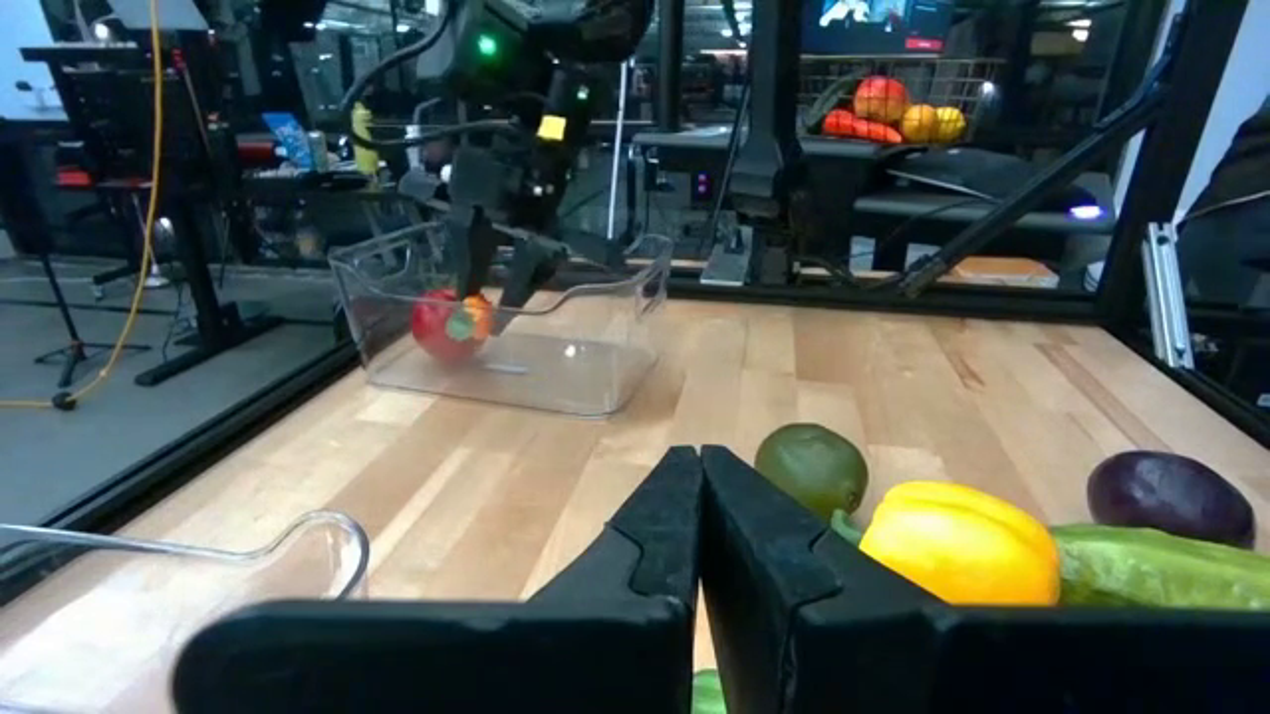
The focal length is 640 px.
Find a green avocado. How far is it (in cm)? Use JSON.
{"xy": [808, 459], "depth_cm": 36.4}
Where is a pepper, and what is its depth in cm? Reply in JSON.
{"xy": [949, 536], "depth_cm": 26.0}
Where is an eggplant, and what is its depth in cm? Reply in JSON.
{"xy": [1153, 488], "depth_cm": 32.6}
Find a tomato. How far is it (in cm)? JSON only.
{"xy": [447, 328], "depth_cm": 49.3}
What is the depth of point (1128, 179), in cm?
64.3
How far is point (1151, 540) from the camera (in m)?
0.291
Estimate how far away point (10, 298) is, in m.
3.453
